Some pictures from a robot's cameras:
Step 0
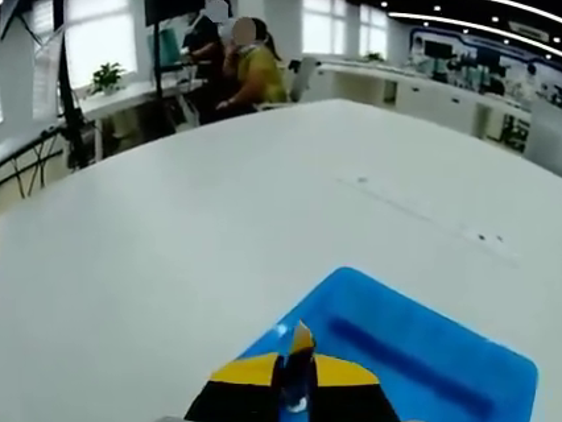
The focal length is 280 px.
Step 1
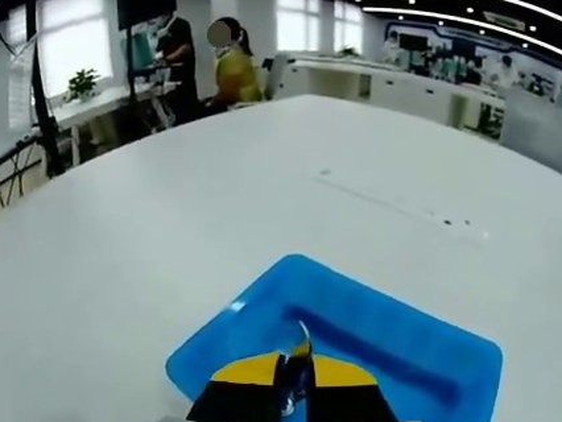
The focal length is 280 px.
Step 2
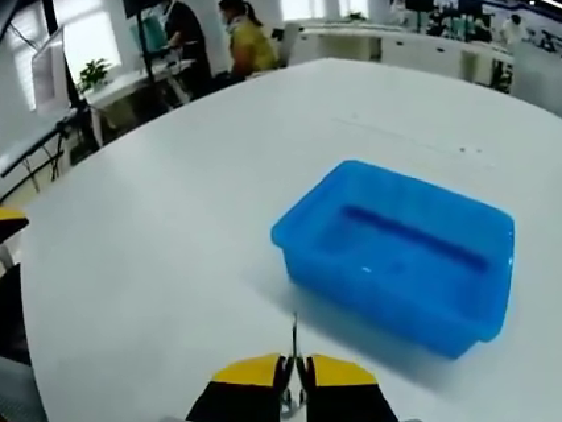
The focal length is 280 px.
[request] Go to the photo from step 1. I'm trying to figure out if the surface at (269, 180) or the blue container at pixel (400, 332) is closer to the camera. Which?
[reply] The blue container at pixel (400, 332).
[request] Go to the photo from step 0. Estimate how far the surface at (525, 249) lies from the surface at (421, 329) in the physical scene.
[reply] Approx. 26.2 cm.
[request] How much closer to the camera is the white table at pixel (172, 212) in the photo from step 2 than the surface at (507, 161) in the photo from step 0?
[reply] 21.9 cm.
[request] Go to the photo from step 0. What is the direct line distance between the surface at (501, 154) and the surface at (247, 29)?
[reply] Approx. 167.1 cm.
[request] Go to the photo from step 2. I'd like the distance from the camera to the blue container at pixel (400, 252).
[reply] Approx. 22.9 cm.
